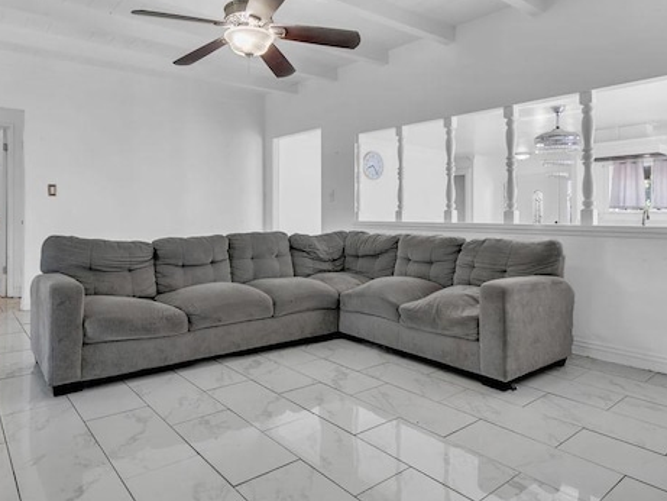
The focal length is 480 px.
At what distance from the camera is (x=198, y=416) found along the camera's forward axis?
2400mm

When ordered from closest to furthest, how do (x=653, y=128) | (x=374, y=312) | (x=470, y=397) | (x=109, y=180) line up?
(x=470, y=397) → (x=374, y=312) → (x=109, y=180) → (x=653, y=128)

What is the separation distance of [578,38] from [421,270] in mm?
2015

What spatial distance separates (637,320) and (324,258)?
8.23 ft

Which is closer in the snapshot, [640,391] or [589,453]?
[589,453]

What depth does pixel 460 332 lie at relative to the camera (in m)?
2.94

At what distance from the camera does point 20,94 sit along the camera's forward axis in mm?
4910

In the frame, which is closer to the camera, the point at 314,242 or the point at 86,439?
the point at 86,439

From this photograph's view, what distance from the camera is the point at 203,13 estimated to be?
383cm

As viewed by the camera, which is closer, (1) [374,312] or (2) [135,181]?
(1) [374,312]

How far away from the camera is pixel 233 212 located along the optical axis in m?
6.50

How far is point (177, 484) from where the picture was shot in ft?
5.83

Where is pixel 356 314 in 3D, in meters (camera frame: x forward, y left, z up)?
(3.76, -0.18, -0.50)

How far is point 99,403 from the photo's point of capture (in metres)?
2.57

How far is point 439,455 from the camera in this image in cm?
202

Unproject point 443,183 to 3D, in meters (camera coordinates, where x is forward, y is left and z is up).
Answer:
(9.61, -2.18, 1.33)

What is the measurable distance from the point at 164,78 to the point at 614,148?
6.64m

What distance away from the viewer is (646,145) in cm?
726

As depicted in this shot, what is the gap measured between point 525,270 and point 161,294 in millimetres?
2576

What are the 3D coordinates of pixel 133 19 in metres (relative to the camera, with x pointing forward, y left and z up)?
(4.04, 1.67, 1.93)

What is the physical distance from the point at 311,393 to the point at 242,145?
4.55 metres

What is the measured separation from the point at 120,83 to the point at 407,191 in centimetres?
509

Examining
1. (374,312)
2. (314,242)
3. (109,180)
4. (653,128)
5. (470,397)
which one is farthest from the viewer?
(653,128)
